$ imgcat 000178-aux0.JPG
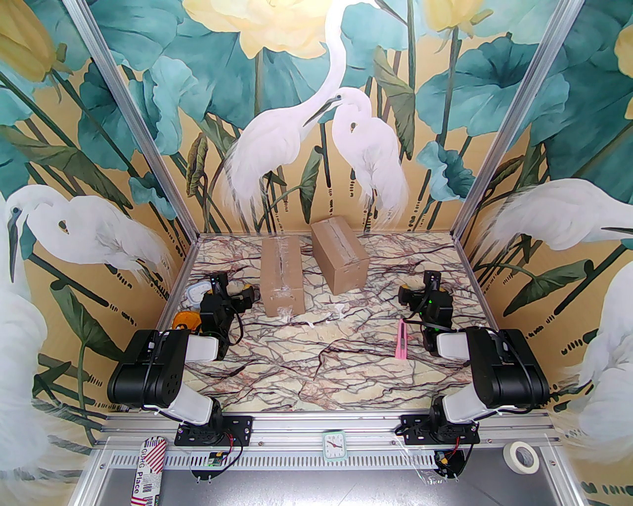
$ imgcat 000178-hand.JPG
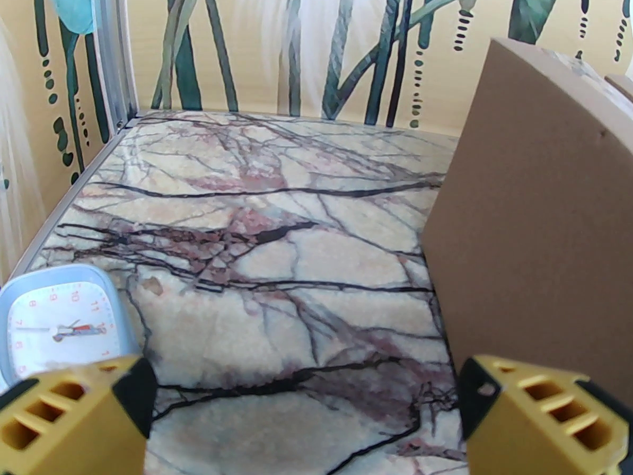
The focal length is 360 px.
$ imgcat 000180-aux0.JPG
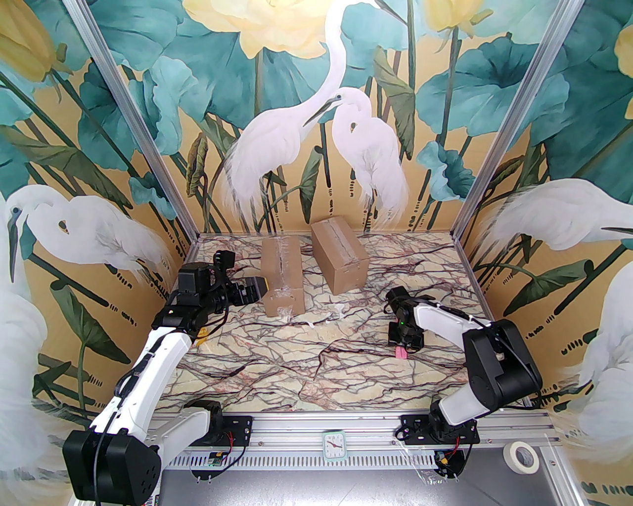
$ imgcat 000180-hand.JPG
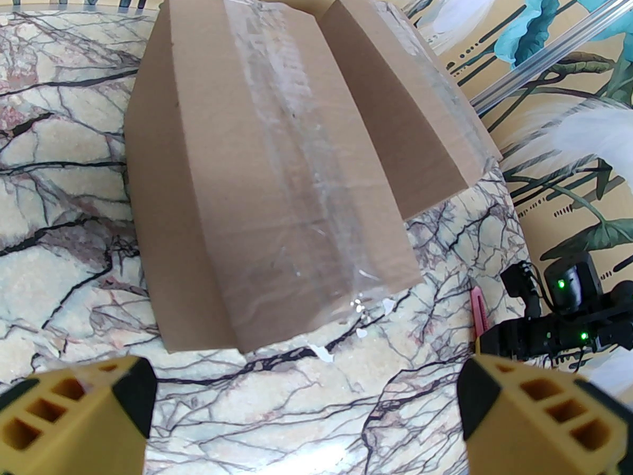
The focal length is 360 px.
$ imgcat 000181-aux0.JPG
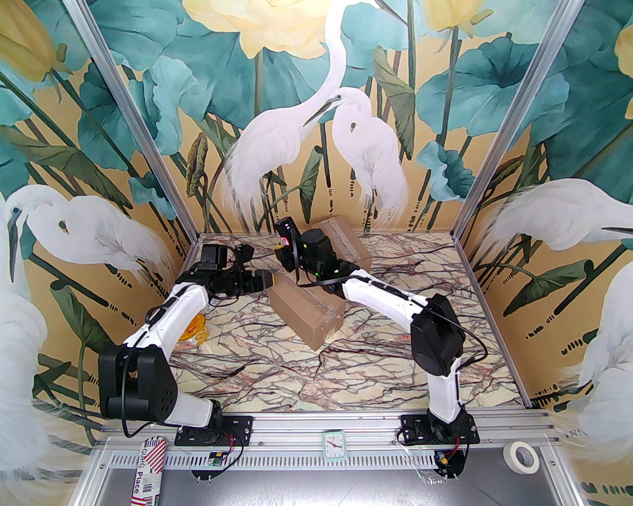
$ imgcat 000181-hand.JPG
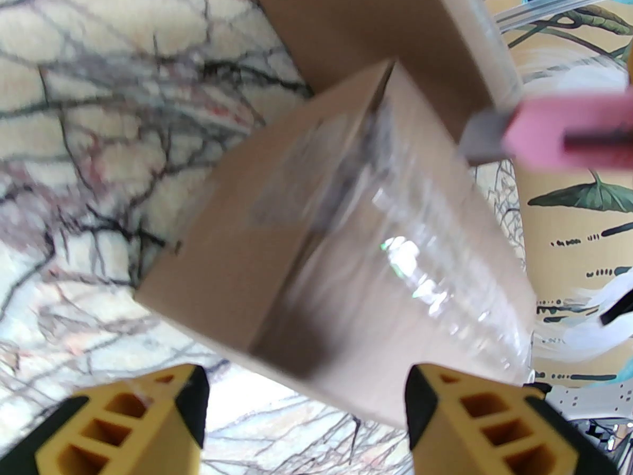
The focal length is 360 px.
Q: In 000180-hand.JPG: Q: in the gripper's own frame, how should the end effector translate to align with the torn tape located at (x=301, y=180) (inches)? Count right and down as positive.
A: 0.3, -0.3
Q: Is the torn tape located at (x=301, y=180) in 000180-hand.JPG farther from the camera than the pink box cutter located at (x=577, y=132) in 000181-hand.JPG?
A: yes
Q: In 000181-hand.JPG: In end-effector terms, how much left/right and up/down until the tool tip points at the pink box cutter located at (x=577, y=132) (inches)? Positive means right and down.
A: 2.8, -2.7
